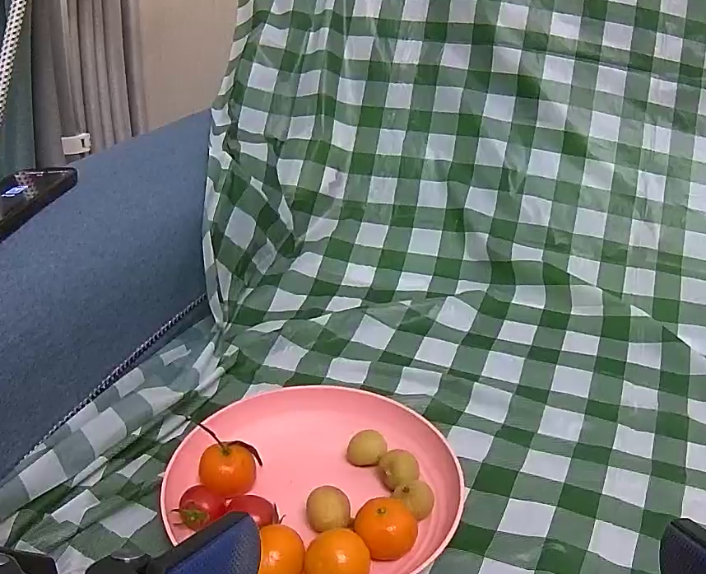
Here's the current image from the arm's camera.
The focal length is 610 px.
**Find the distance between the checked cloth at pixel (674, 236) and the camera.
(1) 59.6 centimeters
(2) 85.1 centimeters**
1

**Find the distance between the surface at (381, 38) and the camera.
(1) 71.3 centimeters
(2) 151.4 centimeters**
1

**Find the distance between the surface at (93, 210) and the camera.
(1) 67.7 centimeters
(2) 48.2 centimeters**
2

